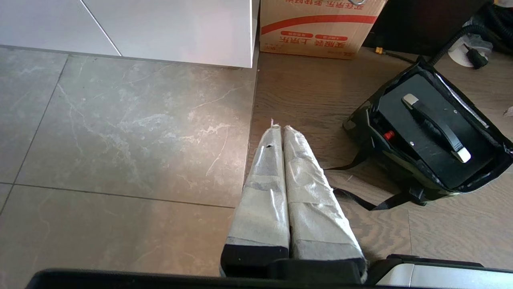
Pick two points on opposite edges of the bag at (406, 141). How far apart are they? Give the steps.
Physical size ≈ 27.8 cm
Edge pixels: (374, 92), (443, 197)
Apparent size = sqrt((443 - 374)^2 + (197 - 92)^2) = 126 px
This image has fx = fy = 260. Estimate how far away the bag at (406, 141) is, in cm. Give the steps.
Depth = focal length * physical size / apparent size = 260 * 27.8 / 126 = 57.4 cm
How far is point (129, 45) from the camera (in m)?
0.634
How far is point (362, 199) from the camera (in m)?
0.670
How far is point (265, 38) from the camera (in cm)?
76.4
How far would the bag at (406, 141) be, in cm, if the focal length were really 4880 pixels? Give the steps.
Depth = focal length * physical size / apparent size = 4880 * 27.8 / 126 = 1076.7 cm
